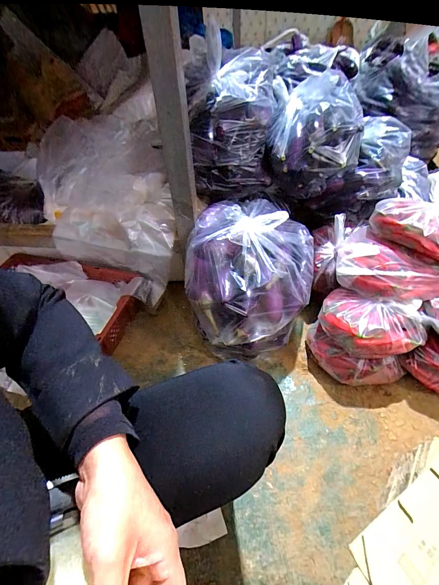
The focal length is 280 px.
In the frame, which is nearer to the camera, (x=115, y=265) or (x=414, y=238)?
(x=414, y=238)

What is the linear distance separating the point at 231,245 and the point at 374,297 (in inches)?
14.28

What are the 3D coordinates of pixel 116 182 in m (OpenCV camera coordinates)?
(-0.289, -0.308, 0.783)

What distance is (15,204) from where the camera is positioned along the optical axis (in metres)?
0.89

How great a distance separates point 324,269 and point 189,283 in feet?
1.22

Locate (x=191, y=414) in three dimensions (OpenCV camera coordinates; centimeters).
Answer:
(-3.4, 15.0, 34.3)

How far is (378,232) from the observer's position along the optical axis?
2.229 ft

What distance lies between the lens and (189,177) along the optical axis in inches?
28.05

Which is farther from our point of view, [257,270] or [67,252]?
[67,252]

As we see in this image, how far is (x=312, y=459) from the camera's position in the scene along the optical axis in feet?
1.99

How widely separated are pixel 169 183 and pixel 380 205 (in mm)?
543

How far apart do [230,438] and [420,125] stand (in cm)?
117.7

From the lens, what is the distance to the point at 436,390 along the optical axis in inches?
25.48

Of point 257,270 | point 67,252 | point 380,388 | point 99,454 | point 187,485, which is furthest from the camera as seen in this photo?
point 67,252

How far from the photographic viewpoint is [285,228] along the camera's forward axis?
2.286 ft

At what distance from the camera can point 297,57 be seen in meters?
0.99

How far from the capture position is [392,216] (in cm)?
63.7

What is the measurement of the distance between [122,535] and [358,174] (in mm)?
843

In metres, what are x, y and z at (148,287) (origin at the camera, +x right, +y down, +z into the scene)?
(-0.211, -0.015, 0.830)

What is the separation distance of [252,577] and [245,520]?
7.8 cm

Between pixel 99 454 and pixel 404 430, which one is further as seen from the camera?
pixel 404 430

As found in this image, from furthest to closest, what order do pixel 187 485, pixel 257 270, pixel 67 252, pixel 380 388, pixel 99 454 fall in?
pixel 67 252 → pixel 380 388 → pixel 257 270 → pixel 187 485 → pixel 99 454

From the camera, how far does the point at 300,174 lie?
742mm
